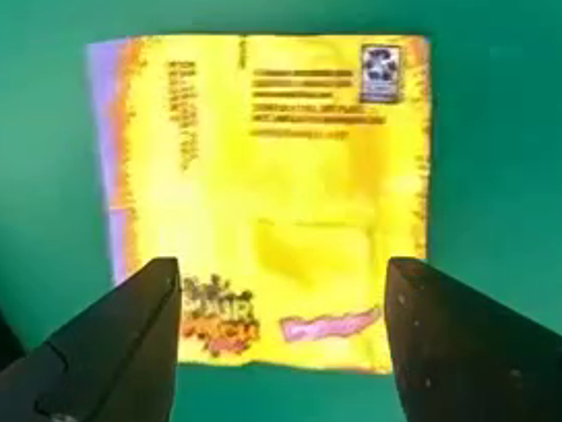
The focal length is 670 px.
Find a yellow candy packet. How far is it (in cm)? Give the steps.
Pixel: (267, 189)
Opposite edges: (259, 34), (259, 363)
Size in pixels = 363 − 34 = 329 px
Real size ≈ 7.9 cm
Depth = focal length × real size ÷ size in pixels = 670 × 7.9 ÷ 329 = 16.1 cm
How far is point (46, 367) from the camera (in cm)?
6.9
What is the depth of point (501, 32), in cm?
13.9
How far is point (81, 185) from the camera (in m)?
0.176
